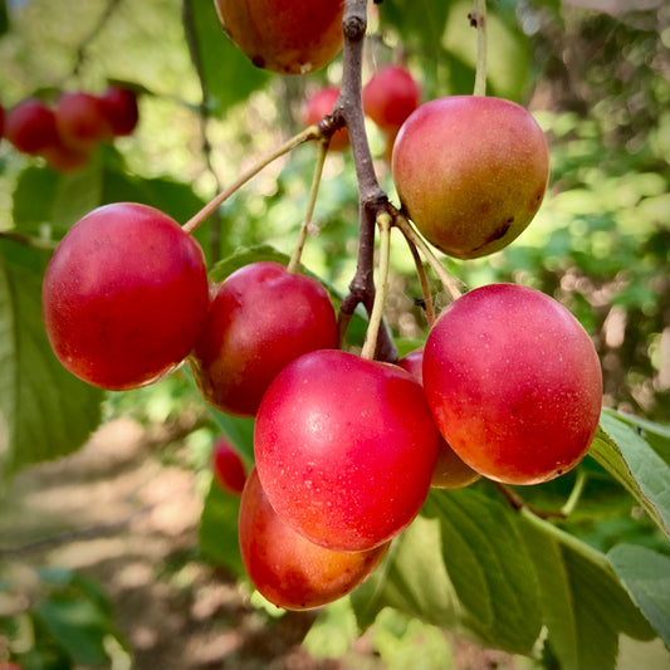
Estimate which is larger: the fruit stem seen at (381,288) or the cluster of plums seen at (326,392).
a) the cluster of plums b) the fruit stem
a
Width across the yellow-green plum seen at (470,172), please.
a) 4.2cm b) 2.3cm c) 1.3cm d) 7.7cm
b
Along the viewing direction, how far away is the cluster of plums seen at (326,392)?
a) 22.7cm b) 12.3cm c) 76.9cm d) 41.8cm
b
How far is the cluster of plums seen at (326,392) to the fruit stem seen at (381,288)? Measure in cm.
1.8cm
